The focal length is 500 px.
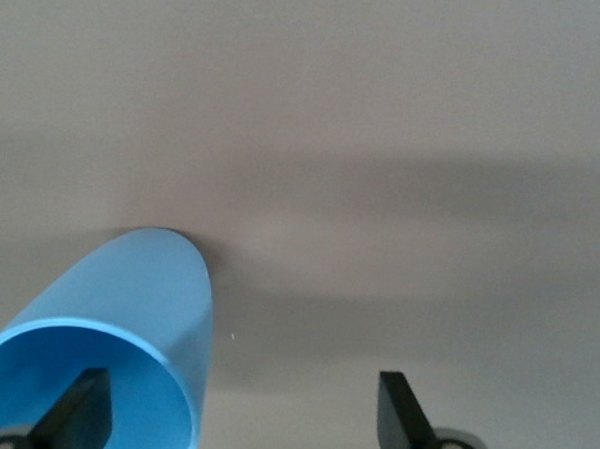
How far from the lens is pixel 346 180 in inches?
9.50

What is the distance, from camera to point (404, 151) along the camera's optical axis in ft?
0.775

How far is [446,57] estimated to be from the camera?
220mm

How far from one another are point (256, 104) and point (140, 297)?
0.102m

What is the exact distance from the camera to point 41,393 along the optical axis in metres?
0.192

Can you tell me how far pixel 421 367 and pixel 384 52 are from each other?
17.2cm

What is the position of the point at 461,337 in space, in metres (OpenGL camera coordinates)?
(0.088, -0.062, -0.278)

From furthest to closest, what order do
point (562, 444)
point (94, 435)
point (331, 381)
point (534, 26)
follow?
point (562, 444)
point (331, 381)
point (534, 26)
point (94, 435)

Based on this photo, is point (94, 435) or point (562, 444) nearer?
point (94, 435)

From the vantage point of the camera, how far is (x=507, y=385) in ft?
0.954

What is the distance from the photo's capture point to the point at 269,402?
29.3cm

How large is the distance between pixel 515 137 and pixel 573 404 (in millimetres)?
168

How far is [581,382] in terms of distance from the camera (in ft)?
0.954

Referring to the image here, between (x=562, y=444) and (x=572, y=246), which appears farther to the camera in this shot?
(x=562, y=444)

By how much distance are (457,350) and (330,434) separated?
0.300 feet

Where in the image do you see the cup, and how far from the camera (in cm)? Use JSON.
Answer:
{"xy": [129, 318], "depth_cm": 16.2}

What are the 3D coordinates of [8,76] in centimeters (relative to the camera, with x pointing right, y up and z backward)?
(-13.3, 6.8, -21.9)

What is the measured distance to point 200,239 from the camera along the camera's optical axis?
0.252 m
